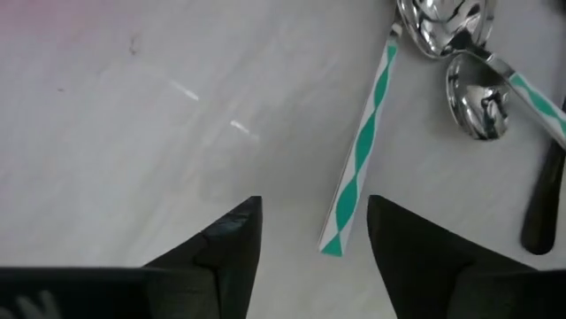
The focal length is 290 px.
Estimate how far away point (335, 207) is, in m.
0.164
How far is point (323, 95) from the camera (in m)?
0.161
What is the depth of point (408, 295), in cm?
7.7
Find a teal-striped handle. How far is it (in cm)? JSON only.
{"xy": [347, 198], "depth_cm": 15.9}
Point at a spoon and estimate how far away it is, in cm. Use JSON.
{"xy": [476, 88], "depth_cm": 15.5}
